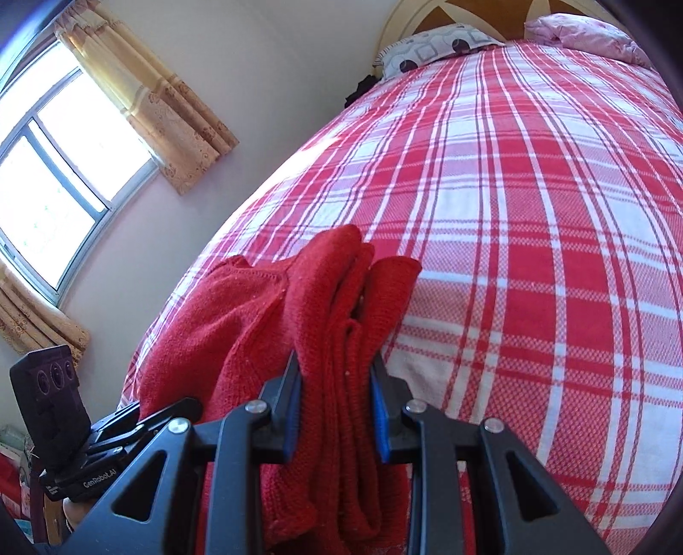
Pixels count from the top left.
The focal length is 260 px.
> Tell me if the surface at (472,268) is beyond 300 mm from the camera.
no
> Estimate the camera's range to the surface at (122,349).
954 mm
> Would you say the surface at (324,286) lies more than 51 mm from where the camera is?
yes
> How distant is the surface at (243,165) from the surface at (385,451)?
1490 mm
> From the surface at (171,477), how far is the surface at (472,268)?
183 mm
> Let me know how far beyond the surface at (171,477) the surface at (385,451) sits along the viewing direction.
23 mm
